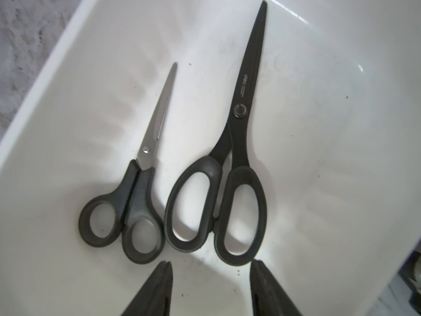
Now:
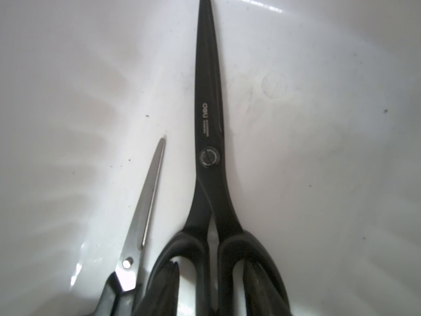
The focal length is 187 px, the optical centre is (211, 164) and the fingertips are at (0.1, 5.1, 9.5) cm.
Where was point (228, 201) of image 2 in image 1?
[245, 144]
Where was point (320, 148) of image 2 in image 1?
[304, 111]
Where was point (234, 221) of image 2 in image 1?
[245, 158]
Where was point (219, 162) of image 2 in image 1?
[246, 115]
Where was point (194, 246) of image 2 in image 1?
[213, 167]
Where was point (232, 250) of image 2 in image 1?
[239, 175]
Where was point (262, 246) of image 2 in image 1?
[258, 179]
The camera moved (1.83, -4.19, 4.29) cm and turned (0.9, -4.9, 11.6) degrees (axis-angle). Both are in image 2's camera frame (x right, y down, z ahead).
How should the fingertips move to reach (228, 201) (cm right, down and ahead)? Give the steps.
Match in image 1: (245, 144)
Lens distortion: small, but non-square pixels can throw off triangulation
Estimated depth: about 9.2 cm
Right of the camera = (x - centre x) * depth / focal length = (228 - 211) * 9.2 / 187 = 0.8 cm
Down from the camera = (y - centre y) * depth / focal length = (201 - 164) * 9.2 / 187 = 1.8 cm
Offset = (right, down, depth) - fingertips = (0.8, 1.8, 9.2) - (0.1, 5.1, 9.5) = (0.7, -3.3, -0.3) cm
Is that point where the fingertips would close? no
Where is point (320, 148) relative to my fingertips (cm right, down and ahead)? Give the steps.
Match in image 1: (304, 111)
Lens distortion: small
With the camera's turn undone = (304, 111) rotated by (-0.9, 4.9, -11.6) degrees = (311, 92)
Shift in y = 92 - 148 = -56 px
Pixels from centre = 92 - 164 = -72 px
Depth = (focal length * move down - pixels from centre * move ahead) / shift = (187 * (-4.19) - (-72) * 4.29) / (-56) = (-783.53 - (-308.88)) / (-56) = -474.65 / (-56) = 8.5 cm
Right of the camera = (x - centre x) * depth / focal length = (320 - 211) * 8.5 / 187 = 5.0 cm
Down from the camera = (y - centre y) * depth / focal length = (148 - 164) * 8.5 / 187 = -0.7 cm
Offset = (right, down, depth) - fingertips = (5.0, -0.7, 8.5) - (0.1, 5.1, 9.5) = (4.9, -5.8, -1.0) cm
Is that point where the fingertips would close? no
